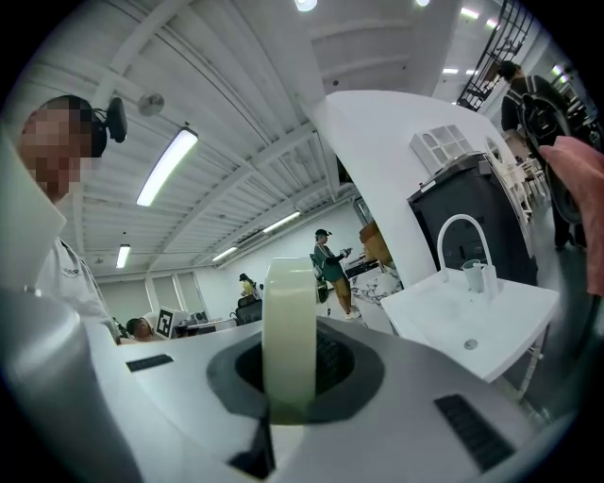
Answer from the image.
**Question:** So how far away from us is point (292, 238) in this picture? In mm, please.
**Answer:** 4583 millimetres

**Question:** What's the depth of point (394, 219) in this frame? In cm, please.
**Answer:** 95.5 centimetres

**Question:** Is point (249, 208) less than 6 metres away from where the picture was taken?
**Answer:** yes

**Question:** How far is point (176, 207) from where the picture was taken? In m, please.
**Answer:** 1.981 metres

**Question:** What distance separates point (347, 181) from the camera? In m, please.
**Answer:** 3.286 metres

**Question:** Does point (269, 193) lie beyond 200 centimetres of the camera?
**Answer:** yes

